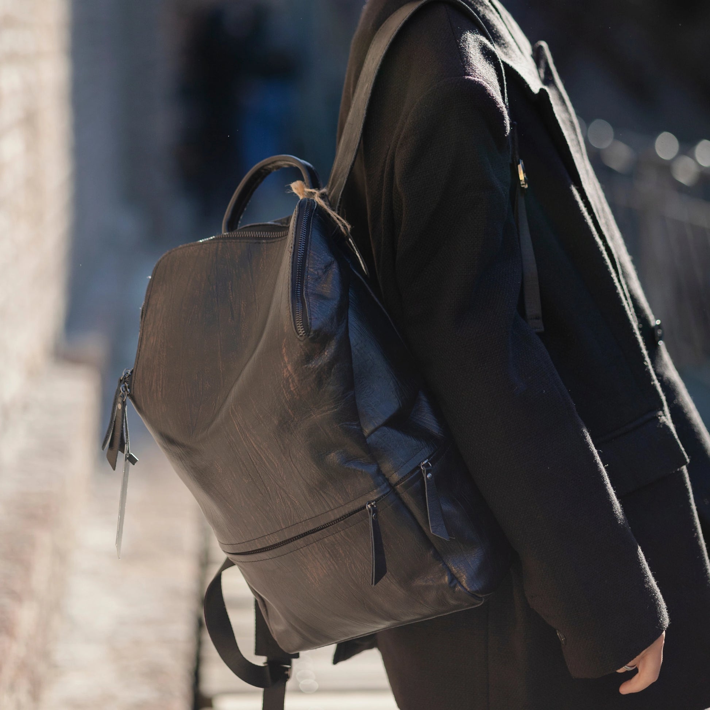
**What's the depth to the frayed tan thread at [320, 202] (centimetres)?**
113.2 centimetres

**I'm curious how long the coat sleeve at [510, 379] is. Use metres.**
0.544 metres

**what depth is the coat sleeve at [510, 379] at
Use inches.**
43.6 inches

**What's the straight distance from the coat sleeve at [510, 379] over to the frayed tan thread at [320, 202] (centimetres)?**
23.8 centimetres

